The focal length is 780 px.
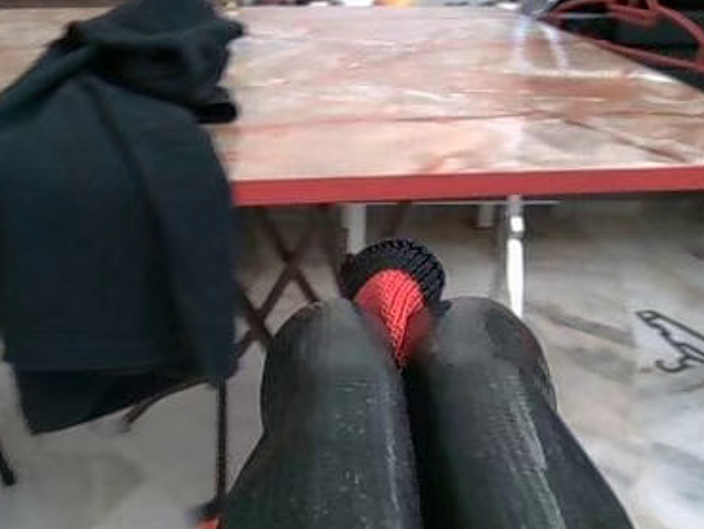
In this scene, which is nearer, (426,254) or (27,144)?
(426,254)

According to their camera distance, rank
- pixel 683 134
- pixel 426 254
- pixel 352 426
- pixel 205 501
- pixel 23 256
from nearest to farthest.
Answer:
pixel 352 426, pixel 426 254, pixel 23 256, pixel 683 134, pixel 205 501

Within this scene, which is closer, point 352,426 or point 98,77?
point 352,426

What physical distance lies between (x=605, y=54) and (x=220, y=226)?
2.081ft

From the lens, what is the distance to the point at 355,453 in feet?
0.21

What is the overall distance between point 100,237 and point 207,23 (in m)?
0.21

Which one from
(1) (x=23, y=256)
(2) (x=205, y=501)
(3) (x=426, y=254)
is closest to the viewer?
(3) (x=426, y=254)

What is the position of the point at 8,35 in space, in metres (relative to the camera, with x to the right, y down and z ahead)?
(-0.445, -0.297, 0.994)

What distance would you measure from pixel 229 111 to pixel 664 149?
361 mm

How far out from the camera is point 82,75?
0.59 metres

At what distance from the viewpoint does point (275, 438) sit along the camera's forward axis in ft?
0.23

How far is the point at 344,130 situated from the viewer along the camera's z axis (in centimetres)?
65.7

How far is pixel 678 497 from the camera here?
1243 mm

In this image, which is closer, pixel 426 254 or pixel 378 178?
pixel 426 254

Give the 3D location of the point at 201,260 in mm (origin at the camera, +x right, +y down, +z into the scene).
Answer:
(-103, -3, 526)

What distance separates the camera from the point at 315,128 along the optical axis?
0.66 metres

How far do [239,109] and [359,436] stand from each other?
67.2 centimetres

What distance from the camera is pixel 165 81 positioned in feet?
1.98

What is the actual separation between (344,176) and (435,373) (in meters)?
0.50

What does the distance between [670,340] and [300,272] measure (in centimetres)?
89.8

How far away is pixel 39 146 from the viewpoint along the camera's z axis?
534 mm

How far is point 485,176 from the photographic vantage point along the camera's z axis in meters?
0.57

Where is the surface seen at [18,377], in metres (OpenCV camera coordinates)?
(-0.242, 0.082, 0.552)
